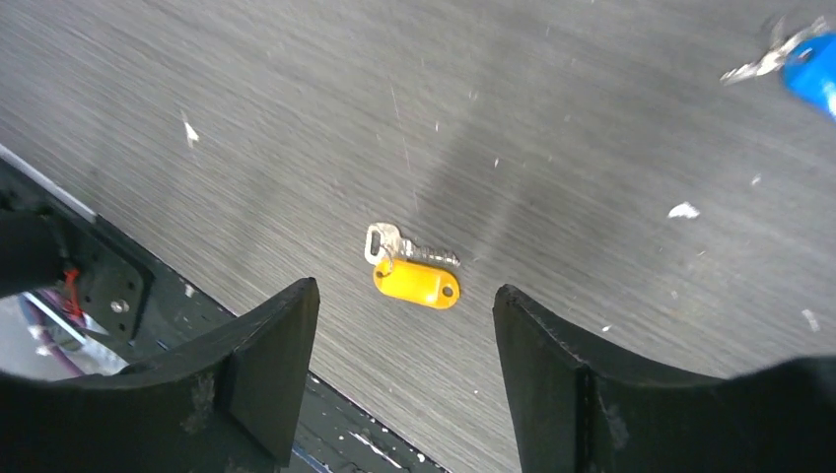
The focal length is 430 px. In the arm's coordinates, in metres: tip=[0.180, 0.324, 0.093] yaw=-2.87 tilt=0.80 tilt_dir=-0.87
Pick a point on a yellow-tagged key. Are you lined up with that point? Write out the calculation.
Yellow-tagged key: at (410, 281)
Where the gripper would land, going straight down: (465, 254)
Error right in the picture: about -0.029 m
Error up in the picture: about -0.016 m
Picture right, in the arm's axes = (cos(yaw), sin(yaw)) = (cos(-2.87), sin(-2.87)) = (-0.963, -0.268)
Picture up, in the arm's axes = (-sin(yaw), cos(yaw)) = (0.268, -0.963)
Move = error right * picture right + error up * picture up = -0.029 * (-0.963, -0.268) + (-0.016) * (0.268, -0.963) = (0.024, 0.023) m
Goal = tip + move = (0.180, 0.324) + (0.024, 0.023) = (0.204, 0.347) m
Distance to move = sqrt(0.024^2 + 0.023^2) = 0.033 m
Lined up (within 0.02 m)? 0.033 >= 0.02, so no
